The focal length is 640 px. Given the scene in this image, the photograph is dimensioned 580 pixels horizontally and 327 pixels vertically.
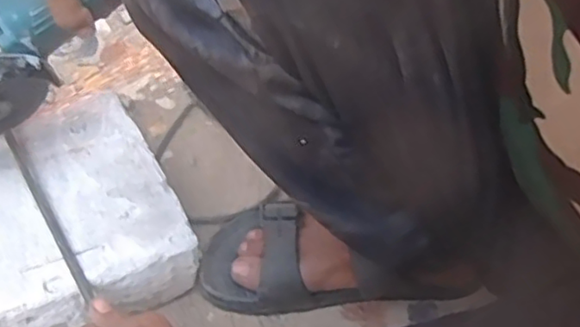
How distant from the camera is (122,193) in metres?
0.542

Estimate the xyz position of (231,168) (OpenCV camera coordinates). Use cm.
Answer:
(-6.5, 0.7, 69.6)

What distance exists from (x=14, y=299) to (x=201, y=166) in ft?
0.897

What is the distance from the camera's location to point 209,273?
1.976 feet

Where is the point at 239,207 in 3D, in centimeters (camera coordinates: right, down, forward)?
(-5.5, 4.7, 67.2)

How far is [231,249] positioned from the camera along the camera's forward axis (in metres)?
0.622

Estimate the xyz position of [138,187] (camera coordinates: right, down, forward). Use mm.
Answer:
(-133, 21, 547)

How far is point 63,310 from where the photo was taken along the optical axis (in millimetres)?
499

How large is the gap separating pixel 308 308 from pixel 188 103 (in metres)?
0.275

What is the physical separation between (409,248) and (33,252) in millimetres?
301

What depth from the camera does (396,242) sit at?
0.496m

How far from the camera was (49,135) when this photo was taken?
1.859 ft

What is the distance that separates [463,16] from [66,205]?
1.102 feet

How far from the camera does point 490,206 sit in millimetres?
447

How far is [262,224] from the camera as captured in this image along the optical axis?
63.7cm

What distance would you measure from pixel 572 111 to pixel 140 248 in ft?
1.136

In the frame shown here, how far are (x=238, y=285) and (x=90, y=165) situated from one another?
177 millimetres

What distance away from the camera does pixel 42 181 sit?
53.3cm
